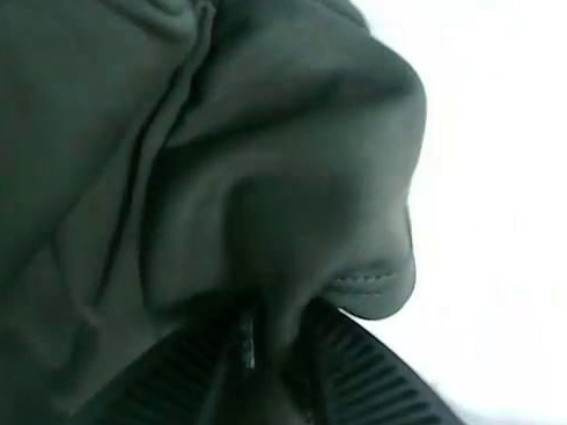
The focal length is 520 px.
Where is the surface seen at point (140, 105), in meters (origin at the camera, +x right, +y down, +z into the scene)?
(-0.035, -0.026, 0.131)

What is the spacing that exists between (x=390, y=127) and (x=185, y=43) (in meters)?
0.052

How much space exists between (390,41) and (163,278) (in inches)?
3.34

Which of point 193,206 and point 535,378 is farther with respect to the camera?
point 535,378

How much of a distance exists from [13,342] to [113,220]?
0.050 m

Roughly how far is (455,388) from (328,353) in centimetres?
7.3

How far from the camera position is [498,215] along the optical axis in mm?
143

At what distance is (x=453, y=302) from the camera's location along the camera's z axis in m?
0.152

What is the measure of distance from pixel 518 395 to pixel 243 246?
0.331ft

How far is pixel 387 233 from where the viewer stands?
0.446ft

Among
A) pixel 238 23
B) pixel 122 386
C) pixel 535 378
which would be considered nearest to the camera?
pixel 122 386

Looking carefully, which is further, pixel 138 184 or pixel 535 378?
pixel 535 378

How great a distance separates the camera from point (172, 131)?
132mm

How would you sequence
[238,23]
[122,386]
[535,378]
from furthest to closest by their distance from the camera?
[535,378]
[238,23]
[122,386]

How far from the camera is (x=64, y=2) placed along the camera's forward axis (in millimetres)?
125

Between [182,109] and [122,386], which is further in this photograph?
[182,109]

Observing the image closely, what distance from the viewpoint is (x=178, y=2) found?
122 millimetres

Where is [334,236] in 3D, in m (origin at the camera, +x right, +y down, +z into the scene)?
(0.013, 0.006, 0.131)

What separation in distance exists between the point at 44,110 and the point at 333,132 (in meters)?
0.071

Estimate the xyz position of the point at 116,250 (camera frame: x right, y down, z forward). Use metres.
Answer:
(-0.045, 0.010, 0.142)

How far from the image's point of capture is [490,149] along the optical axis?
0.137 m

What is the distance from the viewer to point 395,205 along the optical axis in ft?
0.442

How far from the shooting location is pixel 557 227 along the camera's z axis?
0.143m
